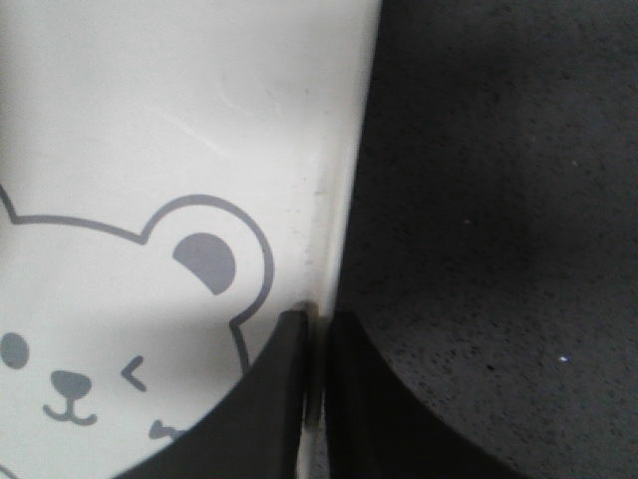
[request] Point to the bear.
[reply] (214, 261)
